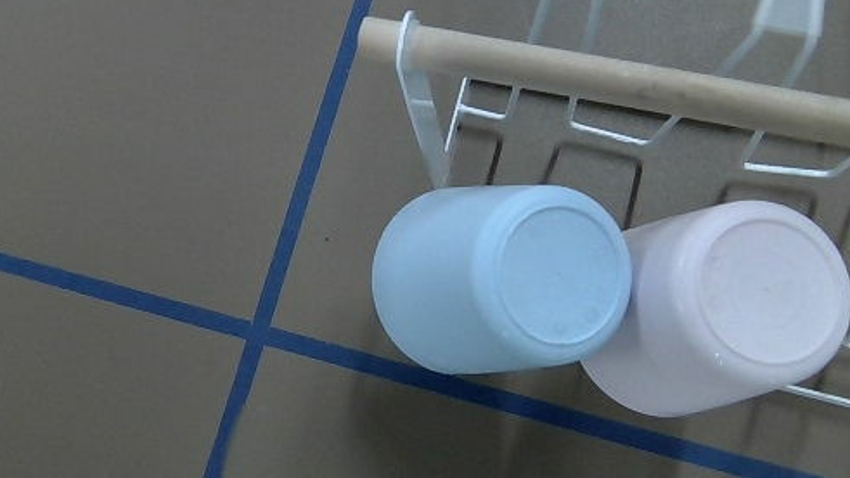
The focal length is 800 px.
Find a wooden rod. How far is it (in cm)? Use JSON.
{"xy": [842, 122], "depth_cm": 22.9}
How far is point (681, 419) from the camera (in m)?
0.384
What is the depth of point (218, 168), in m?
0.438
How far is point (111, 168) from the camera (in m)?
0.446
